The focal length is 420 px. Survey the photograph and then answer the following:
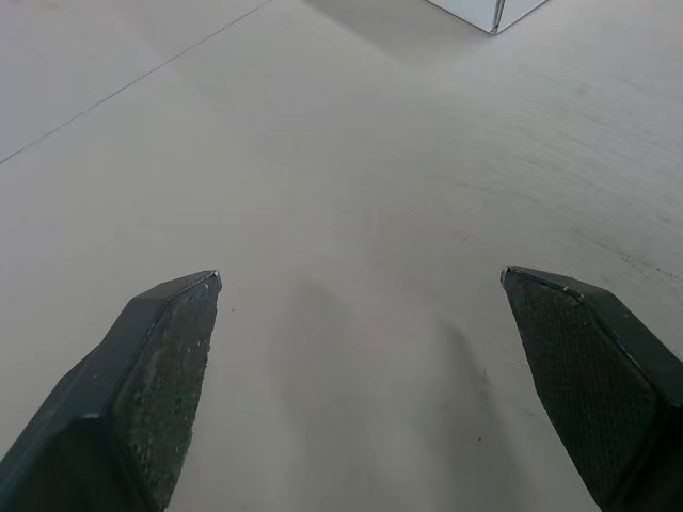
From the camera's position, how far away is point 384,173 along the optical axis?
0.153m

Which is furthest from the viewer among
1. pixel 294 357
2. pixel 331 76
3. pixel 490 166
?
pixel 331 76

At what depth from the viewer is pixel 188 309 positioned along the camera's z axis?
0.264 feet

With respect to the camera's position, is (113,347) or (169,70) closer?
(113,347)

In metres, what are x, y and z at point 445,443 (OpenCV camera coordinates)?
(0.025, 0.047, 0.105)

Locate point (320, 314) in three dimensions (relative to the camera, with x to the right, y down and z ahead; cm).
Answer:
(-0.7, 1.8, 12.8)

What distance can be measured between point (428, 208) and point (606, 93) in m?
0.086

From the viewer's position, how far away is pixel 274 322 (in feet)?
0.417

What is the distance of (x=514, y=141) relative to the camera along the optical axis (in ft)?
0.499

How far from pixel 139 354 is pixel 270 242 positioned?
0.275 feet

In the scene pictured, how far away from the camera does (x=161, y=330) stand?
0.068 meters

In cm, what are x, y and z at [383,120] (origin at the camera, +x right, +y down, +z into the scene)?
(1.5, -5.3, 16.6)

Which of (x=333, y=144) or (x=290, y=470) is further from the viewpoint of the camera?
(x=333, y=144)

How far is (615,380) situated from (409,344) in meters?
0.061

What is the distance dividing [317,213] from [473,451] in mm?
87

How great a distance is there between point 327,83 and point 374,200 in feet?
0.219

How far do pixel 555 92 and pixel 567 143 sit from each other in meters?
0.027

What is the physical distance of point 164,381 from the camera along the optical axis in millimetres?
68

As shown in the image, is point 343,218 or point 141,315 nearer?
point 141,315

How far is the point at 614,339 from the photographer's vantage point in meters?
0.065

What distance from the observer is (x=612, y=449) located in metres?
0.065

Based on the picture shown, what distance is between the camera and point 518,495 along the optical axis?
94 millimetres

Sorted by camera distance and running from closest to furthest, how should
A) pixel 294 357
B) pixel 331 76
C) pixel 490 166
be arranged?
pixel 294 357
pixel 490 166
pixel 331 76
